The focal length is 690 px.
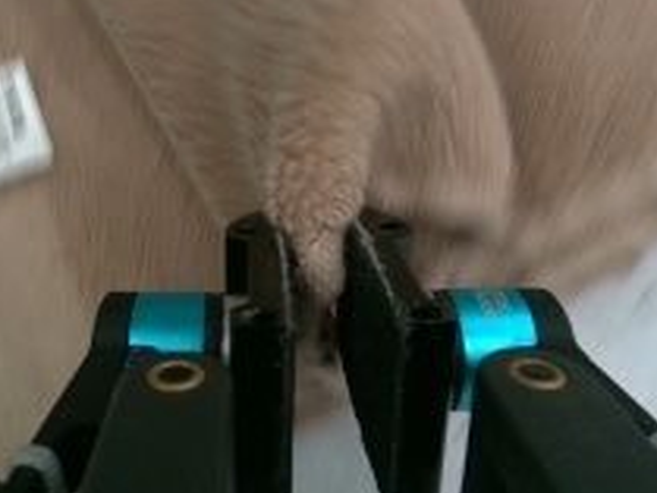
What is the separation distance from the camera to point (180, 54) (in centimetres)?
15.2

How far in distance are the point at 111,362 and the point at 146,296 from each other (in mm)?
12

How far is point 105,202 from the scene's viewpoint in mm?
153

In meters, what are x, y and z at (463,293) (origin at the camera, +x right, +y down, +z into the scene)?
(0.016, 0.006, 0.088)

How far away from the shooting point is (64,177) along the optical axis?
15.7 centimetres

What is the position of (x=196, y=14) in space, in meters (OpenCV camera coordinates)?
(-0.030, -0.052, 0.151)

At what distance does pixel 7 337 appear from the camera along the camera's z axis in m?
0.14

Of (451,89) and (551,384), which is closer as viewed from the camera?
(551,384)

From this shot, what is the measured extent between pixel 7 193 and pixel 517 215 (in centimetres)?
11.4

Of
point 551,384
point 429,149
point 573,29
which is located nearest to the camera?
point 551,384

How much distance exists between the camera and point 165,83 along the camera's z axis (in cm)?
15.2

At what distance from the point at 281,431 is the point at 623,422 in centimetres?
3.7

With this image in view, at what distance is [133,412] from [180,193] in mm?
92

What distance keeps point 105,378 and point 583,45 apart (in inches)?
4.63

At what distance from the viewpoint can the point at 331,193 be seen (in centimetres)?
10.7

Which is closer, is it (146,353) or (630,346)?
(146,353)

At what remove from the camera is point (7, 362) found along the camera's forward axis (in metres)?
0.14

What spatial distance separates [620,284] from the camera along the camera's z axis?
13.2 centimetres

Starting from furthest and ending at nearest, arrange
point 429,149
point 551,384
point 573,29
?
point 573,29, point 429,149, point 551,384

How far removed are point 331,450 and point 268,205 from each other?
0.149 ft

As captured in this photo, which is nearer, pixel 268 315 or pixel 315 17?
pixel 268 315

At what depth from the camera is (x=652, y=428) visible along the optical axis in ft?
0.24

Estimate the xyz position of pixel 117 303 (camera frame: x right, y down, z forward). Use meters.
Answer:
(-0.027, 0.007, 0.086)
